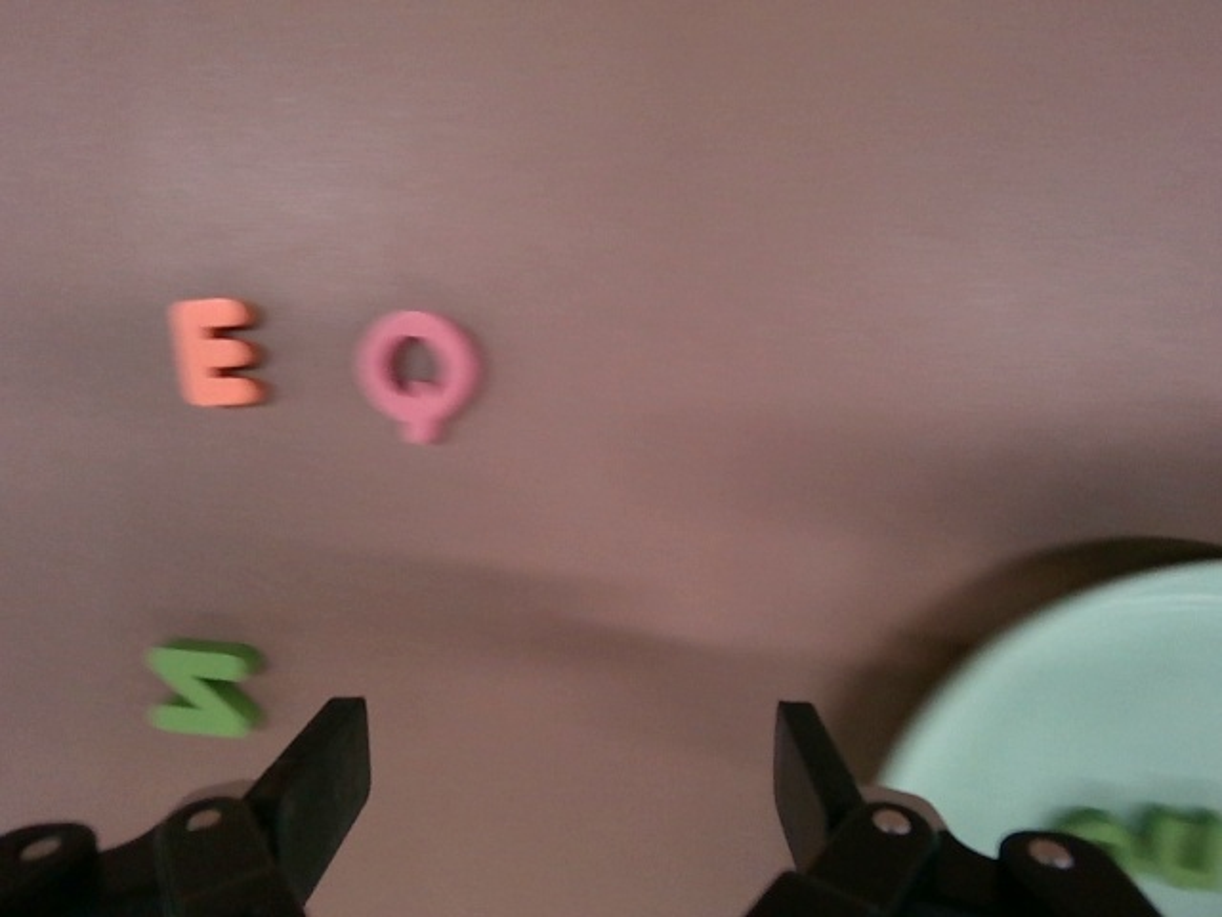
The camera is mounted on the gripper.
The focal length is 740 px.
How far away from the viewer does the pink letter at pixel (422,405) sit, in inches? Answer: 8.6 in.
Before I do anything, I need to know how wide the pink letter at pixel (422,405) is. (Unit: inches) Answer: 1.4 in.
